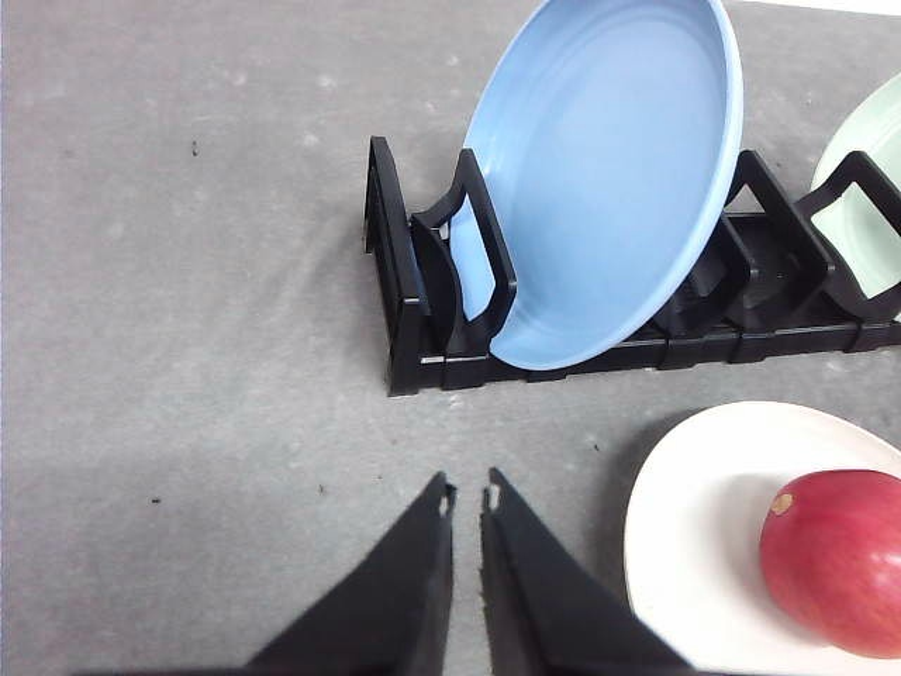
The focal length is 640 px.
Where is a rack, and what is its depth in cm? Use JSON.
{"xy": [767, 292], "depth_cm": 40.2}
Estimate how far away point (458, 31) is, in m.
0.580
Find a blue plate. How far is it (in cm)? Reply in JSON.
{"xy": [606, 134], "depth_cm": 32.8}
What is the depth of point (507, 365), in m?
0.353
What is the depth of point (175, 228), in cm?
38.5
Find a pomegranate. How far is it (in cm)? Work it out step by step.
Location: (831, 538)
Edges: (830, 471), (830, 642)
Span in the image = 642 - 471 = 171 px
Physical span ≈ 7.2 cm
Depth = focal length * physical span / span in the image = 640 * 7.2 / 171 = 26.9 cm
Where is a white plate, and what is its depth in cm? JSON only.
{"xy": [708, 482], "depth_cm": 33.7}
